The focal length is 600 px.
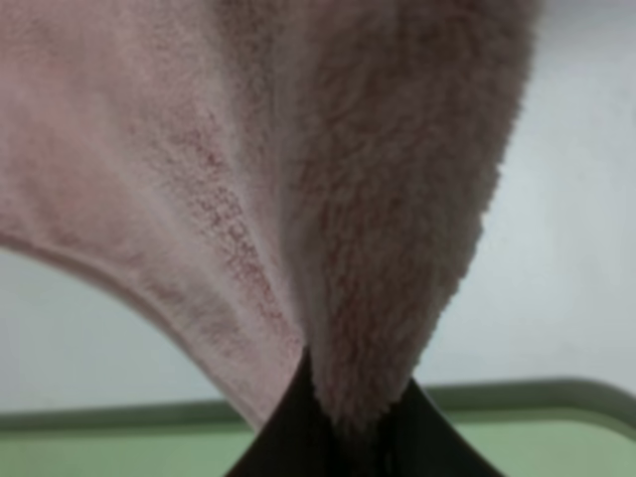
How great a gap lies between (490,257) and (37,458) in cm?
29.1

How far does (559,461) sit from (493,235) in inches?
3.88

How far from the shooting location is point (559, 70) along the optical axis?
0.572ft

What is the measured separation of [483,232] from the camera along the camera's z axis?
7.93 inches

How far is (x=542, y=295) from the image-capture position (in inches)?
8.24

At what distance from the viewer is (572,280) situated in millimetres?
203

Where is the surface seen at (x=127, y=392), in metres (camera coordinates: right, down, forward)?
(-0.097, 0.074, 0.300)

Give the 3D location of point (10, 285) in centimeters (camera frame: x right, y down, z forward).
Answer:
(-14.8, 2.0, 28.7)

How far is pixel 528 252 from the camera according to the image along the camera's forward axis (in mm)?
203

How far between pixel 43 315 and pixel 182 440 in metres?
0.09

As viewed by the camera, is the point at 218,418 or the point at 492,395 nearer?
the point at 492,395

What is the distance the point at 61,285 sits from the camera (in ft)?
0.91

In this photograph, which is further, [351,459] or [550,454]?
[550,454]

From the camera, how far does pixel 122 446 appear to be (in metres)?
0.32

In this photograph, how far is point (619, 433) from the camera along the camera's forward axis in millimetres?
222

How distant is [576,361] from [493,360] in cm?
2.9

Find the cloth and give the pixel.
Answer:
[328, 229]

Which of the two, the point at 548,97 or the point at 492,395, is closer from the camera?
the point at 548,97
